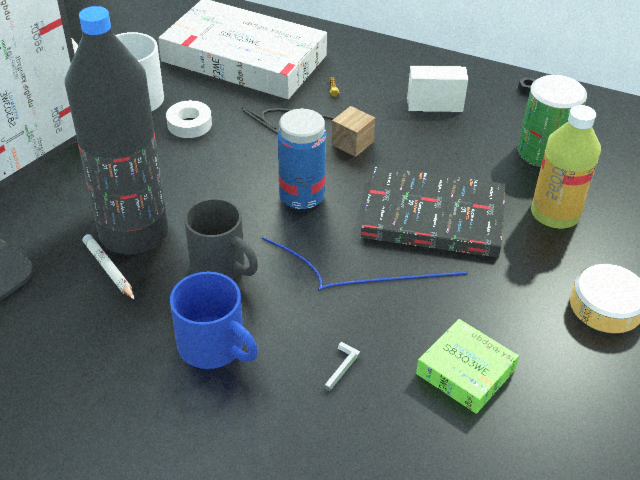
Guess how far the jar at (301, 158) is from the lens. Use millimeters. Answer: 1103 mm.
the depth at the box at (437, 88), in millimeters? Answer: 1298 mm.
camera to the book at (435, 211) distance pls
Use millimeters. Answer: 1143 mm.
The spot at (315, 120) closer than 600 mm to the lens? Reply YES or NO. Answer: NO.
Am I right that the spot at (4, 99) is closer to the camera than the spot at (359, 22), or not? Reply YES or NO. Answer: YES.
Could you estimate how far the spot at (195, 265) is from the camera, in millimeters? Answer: 1068 mm.
